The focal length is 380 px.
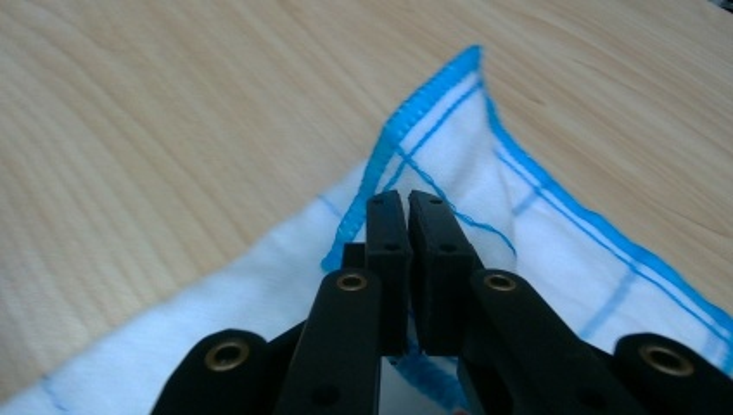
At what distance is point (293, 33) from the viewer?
0.20 meters

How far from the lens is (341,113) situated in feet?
0.57

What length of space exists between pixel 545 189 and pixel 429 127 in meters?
0.06

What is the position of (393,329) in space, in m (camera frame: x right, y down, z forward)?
(0.006, 0.026, 0.079)

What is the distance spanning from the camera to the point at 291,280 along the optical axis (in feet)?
0.38

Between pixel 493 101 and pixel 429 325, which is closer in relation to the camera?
pixel 429 325

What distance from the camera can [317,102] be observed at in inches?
6.87

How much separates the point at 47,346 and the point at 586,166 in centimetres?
21.6

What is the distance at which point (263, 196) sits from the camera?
147 millimetres

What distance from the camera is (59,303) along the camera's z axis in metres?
0.12

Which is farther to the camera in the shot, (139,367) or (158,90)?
(158,90)

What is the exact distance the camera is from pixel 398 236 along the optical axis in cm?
8.5

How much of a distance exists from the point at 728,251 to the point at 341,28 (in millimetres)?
208

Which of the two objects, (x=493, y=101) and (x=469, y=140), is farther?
(x=493, y=101)

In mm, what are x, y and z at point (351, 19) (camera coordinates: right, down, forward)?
(-8, -104, 208)

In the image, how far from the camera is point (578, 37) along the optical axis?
0.23 meters

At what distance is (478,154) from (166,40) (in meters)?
0.16
